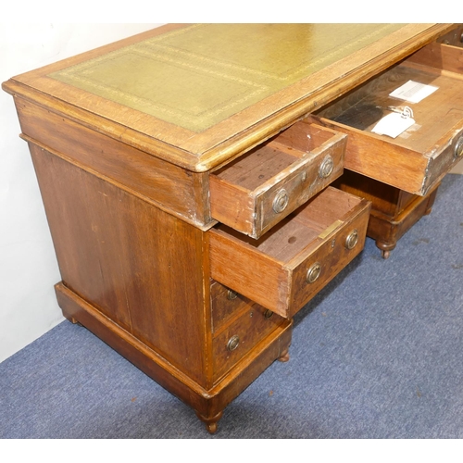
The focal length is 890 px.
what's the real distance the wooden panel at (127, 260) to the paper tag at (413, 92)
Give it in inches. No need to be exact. Between the wooden panel at (127, 260) and the paper tag at (413, 92), the distance is 37 in.
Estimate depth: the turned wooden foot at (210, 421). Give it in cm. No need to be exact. From where the picture was taken, the turned wooden foot at (210, 421) is about 240 cm away.
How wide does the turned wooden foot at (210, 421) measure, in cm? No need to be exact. The estimated width of the turned wooden foot at (210, 421) is 6 cm.
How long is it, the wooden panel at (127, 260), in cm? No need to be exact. The physical length of the wooden panel at (127, 260) comes to roughly 77 cm.
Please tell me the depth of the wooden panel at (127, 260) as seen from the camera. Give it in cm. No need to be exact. The camera is separated from the wooden panel at (127, 260) by 231 cm.
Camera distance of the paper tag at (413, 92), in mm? Relative to the camera, the paper tag at (413, 92) sits at a depth of 2516 mm.
